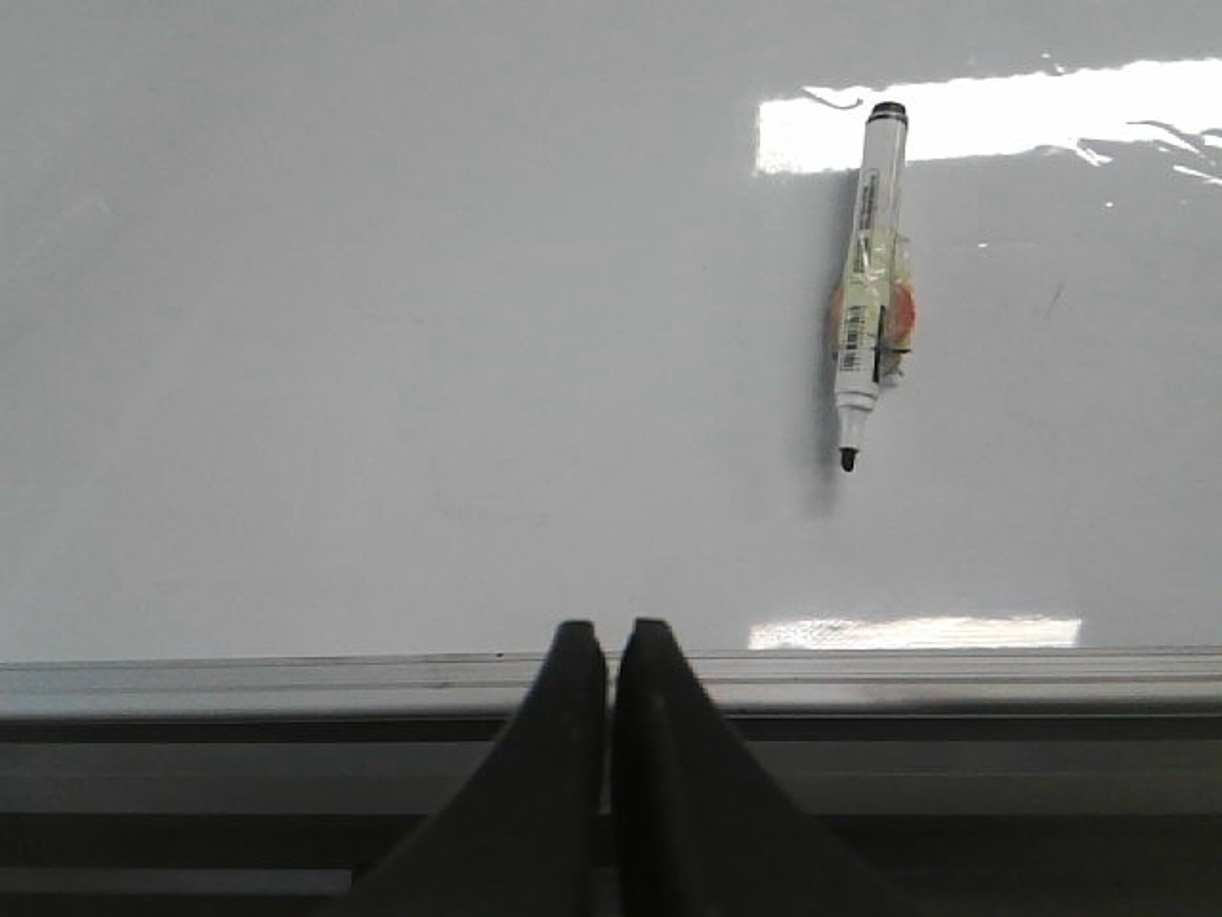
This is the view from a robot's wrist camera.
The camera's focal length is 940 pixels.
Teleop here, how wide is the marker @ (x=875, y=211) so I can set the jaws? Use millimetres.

16 mm wide.

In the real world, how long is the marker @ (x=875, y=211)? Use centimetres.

Somewhere around 13.8 cm.

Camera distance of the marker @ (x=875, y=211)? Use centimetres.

Maybe 33.6 cm.

